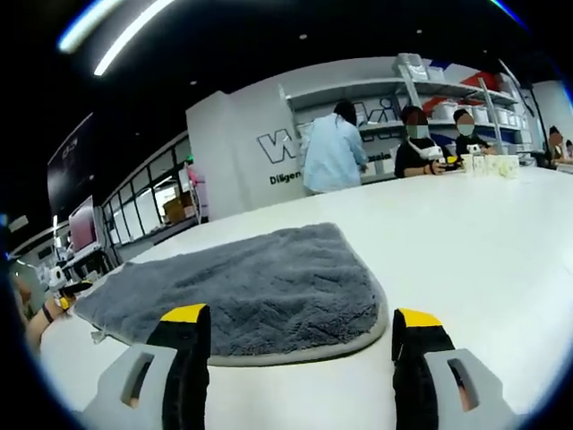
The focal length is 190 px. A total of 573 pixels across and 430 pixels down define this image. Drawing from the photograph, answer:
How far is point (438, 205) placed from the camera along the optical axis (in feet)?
1.062

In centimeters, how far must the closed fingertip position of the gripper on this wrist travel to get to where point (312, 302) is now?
2.3

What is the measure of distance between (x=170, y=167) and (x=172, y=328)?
4.389 meters

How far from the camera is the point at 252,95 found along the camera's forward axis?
2324 millimetres

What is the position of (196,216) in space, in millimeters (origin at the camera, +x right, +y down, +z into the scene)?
(-1509, -128, 2588)

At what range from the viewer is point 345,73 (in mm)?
2045

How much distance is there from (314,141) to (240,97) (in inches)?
72.74

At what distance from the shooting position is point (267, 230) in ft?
1.543

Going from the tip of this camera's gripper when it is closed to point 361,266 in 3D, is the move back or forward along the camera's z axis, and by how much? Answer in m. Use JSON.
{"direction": "forward", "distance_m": 0.070}

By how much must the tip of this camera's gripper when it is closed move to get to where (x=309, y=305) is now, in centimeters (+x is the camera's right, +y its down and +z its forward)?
(-0.1, 1.1, 1.8)

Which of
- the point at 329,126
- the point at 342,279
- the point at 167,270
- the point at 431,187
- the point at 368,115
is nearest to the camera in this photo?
the point at 342,279

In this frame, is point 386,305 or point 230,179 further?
point 230,179

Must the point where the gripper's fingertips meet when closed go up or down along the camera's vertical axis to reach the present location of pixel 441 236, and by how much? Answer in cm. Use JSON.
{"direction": "up", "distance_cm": 4.0}

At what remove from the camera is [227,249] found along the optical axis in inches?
14.88

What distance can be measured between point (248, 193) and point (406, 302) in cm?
277.6

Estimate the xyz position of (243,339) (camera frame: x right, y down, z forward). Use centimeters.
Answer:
(-4.2, 9.2, 12.8)

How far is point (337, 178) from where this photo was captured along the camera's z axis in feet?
4.745

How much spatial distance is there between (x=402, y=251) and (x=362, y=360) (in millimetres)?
156

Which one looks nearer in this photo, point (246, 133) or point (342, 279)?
point (342, 279)

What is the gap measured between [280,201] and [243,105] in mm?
1602

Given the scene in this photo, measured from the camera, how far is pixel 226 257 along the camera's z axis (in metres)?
0.311

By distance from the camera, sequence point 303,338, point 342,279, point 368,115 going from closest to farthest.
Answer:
point 303,338
point 342,279
point 368,115

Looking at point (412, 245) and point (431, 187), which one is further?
point (431, 187)

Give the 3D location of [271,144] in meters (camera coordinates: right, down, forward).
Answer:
(-0.356, -1.129, 2.508)

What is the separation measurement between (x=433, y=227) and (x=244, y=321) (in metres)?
0.283

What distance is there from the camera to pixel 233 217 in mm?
994

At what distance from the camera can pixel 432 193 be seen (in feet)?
1.402
